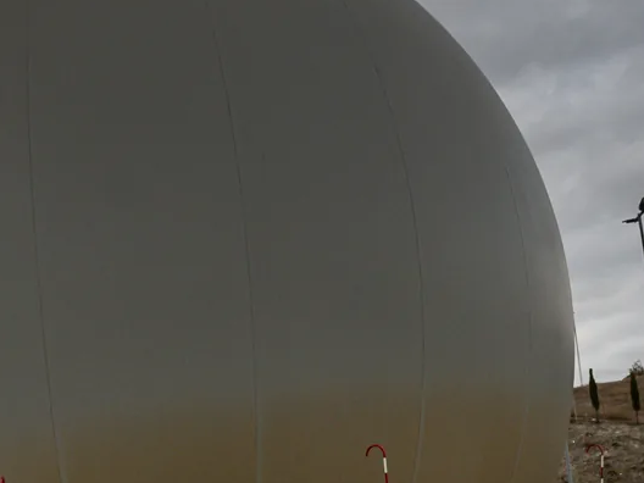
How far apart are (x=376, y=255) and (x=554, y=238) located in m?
3.58

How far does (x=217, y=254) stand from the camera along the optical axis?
9.75 m

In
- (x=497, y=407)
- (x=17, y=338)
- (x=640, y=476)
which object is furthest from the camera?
(x=640, y=476)

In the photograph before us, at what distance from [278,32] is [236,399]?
11.8 feet

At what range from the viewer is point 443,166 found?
11.3 meters

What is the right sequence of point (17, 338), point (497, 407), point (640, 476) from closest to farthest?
point (17, 338)
point (497, 407)
point (640, 476)

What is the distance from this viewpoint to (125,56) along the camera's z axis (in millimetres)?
10306

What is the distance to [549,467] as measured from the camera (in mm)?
12999

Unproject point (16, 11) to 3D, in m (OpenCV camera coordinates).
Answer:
(-2.76, -2.07, 10.54)

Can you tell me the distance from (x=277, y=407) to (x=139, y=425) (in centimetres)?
117

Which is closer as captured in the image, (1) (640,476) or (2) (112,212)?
(2) (112,212)

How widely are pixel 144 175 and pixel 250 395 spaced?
2.08 meters

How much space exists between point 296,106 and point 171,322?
7.89 ft

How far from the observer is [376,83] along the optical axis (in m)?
11.2

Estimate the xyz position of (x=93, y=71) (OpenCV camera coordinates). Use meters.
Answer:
(-2.00, -1.49, 10.19)

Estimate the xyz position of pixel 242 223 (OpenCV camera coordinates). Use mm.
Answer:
(-685, -149, 9881)

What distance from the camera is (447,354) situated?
10.7 m

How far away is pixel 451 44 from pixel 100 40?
14.6ft

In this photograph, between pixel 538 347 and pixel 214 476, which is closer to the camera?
pixel 214 476

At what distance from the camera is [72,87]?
10.1 meters

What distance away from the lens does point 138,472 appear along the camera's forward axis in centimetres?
945

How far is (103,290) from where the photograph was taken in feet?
31.1
